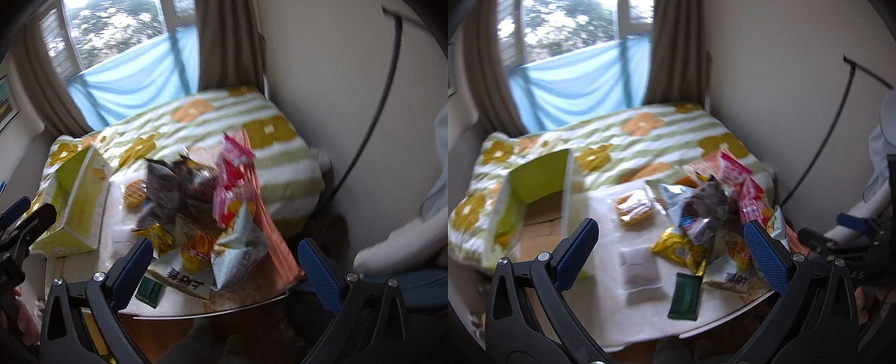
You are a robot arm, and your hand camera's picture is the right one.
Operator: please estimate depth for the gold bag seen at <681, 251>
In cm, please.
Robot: 32 cm
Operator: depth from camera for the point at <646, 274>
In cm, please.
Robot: 28 cm
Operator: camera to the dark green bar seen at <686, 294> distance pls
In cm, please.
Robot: 27 cm
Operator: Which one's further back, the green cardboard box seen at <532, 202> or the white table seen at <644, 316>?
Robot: the green cardboard box
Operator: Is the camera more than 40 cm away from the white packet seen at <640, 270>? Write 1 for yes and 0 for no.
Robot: 0
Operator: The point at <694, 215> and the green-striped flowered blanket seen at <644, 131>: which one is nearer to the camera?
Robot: the point at <694, 215>
